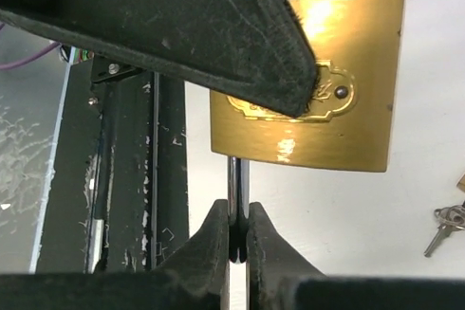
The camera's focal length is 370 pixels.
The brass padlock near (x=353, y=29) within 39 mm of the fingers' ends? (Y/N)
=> N
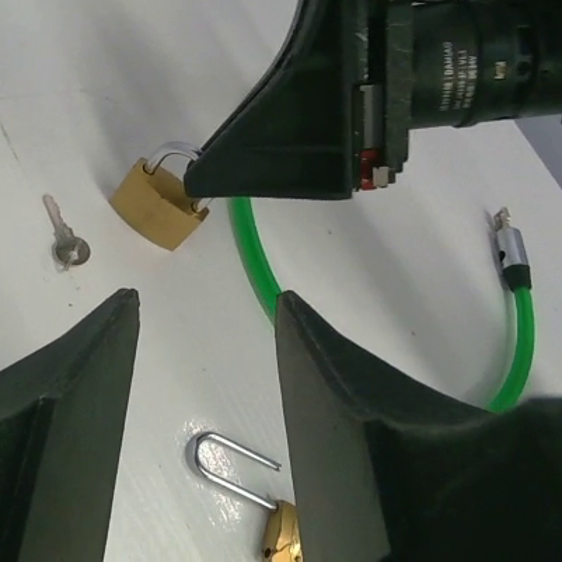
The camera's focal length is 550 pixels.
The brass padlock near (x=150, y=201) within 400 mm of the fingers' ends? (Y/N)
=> Y
